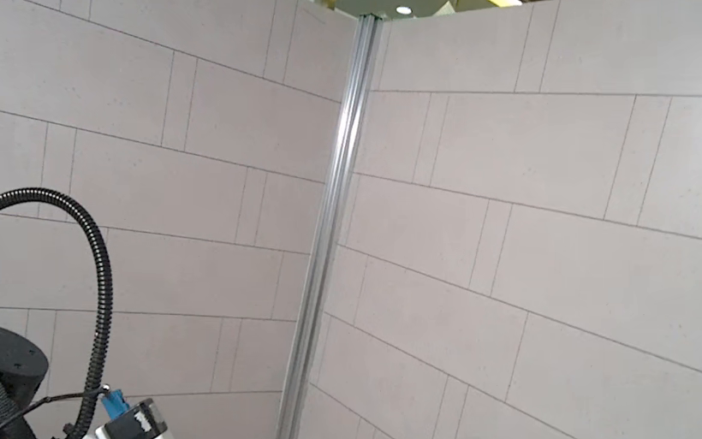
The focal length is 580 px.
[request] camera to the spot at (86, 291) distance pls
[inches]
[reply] 31.2 inches or so.
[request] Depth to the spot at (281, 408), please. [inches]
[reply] About 41.4 inches from the camera.
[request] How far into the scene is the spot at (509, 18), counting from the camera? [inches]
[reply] Approximately 31.6 inches.
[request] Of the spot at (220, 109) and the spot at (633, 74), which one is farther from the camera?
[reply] The spot at (220, 109) is further away.
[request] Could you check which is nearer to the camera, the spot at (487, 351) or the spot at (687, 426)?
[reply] That would be the spot at (687, 426).
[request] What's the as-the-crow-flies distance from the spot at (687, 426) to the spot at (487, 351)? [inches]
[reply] Best guess: 9.6 inches.
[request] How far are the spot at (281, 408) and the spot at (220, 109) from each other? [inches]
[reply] I'd say 20.5 inches.
